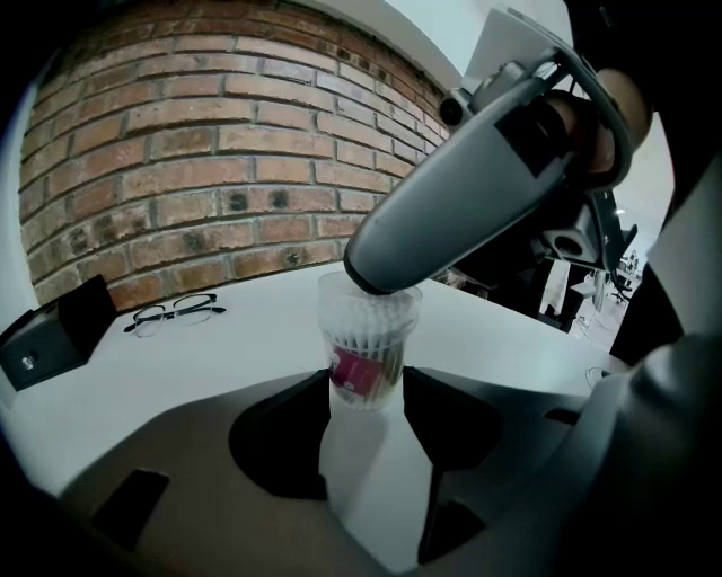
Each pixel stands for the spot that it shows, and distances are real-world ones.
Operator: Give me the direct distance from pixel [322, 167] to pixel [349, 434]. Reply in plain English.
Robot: The distance of pixel [322, 167] from pixel [349, 434] is about 0.424 m.
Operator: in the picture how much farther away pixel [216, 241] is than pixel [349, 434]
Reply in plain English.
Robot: The offset in depth of pixel [216, 241] relative to pixel [349, 434] is 0.154 m.
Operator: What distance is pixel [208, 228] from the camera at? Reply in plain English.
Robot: As far as I can tell, pixel [208, 228] is 0.222 m from the camera.
